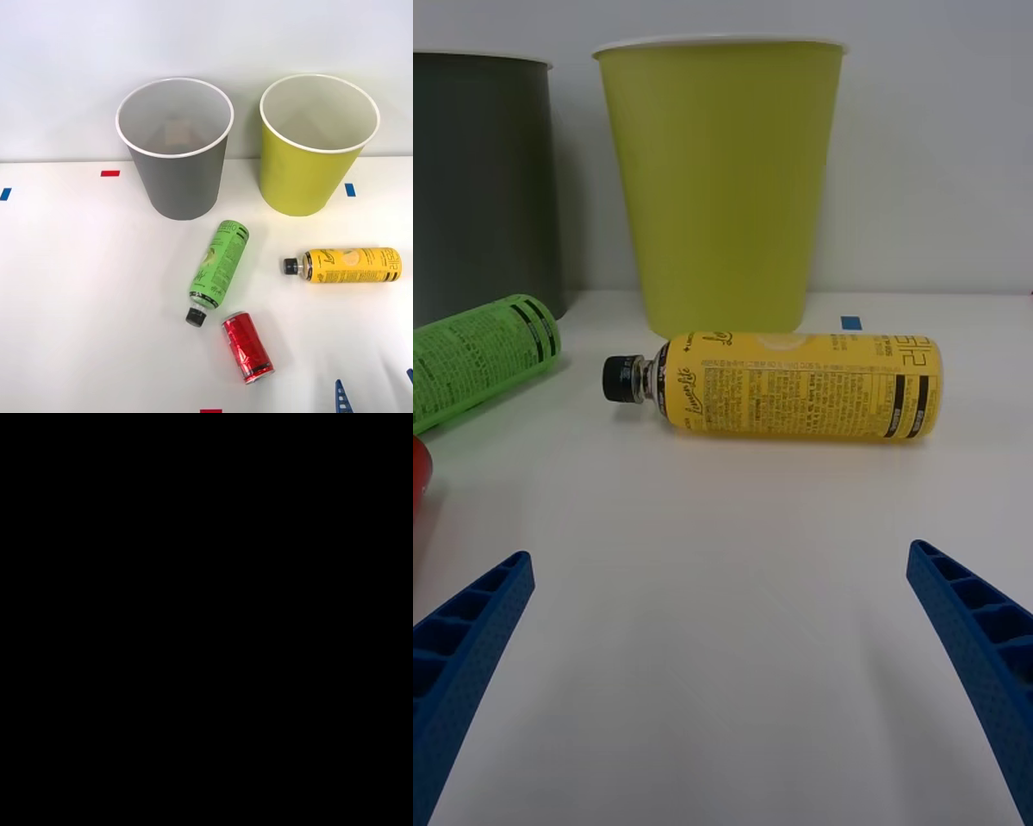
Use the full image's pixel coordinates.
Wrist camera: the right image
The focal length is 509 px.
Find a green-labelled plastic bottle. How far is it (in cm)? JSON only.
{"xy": [475, 351], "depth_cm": 34.6}
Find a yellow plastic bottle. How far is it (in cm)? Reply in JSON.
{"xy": [794, 383], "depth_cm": 29.5}
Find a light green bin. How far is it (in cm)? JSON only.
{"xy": [720, 181], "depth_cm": 38.4}
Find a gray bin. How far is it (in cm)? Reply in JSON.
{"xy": [478, 181], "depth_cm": 41.8}
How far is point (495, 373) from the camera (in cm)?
35.9
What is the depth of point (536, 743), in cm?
17.2
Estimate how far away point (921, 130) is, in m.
0.51
